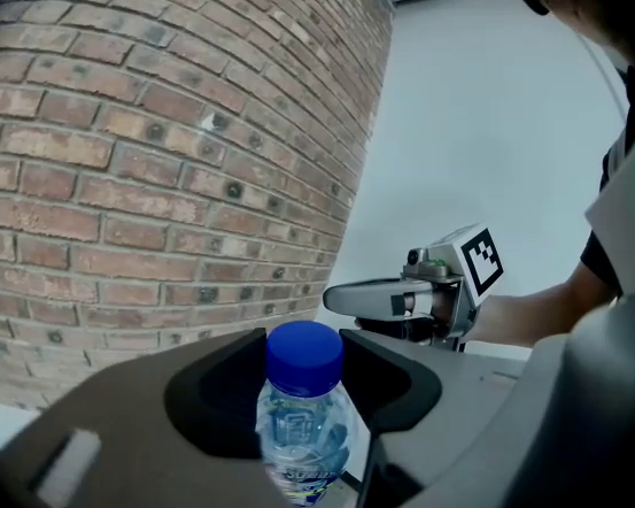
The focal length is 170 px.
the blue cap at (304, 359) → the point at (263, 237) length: 36.4 cm
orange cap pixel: No orange cap in view
